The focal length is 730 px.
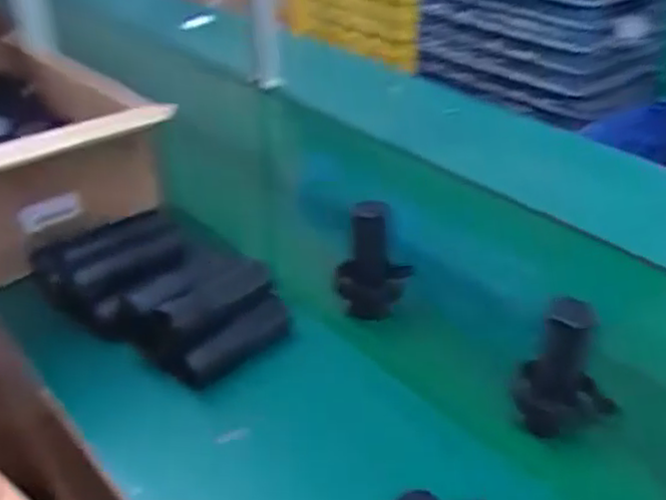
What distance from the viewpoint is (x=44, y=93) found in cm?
139.1

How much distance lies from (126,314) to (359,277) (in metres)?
0.326

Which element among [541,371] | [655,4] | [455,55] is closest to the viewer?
[541,371]

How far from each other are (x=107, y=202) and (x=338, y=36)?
64.17 inches

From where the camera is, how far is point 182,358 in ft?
3.050

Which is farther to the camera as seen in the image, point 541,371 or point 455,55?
point 455,55

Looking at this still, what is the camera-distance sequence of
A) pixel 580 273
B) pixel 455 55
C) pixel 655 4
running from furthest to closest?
pixel 455 55 → pixel 655 4 → pixel 580 273

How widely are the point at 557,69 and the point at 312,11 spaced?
0.966 m

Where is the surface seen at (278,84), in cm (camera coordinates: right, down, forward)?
(-14.3, -43.4, 192.4)

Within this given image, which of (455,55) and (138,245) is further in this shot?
(455,55)

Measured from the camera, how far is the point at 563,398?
0.844 metres

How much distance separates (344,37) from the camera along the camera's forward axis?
8.757ft

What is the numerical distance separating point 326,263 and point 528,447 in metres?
0.960

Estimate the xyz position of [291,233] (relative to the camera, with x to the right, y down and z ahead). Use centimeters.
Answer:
(-10.0, -4.0, 176.6)

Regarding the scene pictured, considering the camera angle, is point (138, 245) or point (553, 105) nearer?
point (138, 245)

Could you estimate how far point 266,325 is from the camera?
3.095 feet

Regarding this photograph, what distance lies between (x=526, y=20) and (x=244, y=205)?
3.306 feet

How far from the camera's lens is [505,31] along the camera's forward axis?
7.105ft

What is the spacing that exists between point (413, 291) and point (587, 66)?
1.306m

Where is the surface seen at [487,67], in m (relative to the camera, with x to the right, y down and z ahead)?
(0.492, -0.578, 2.292)

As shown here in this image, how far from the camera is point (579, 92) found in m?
2.131

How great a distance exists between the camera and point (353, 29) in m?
2.630
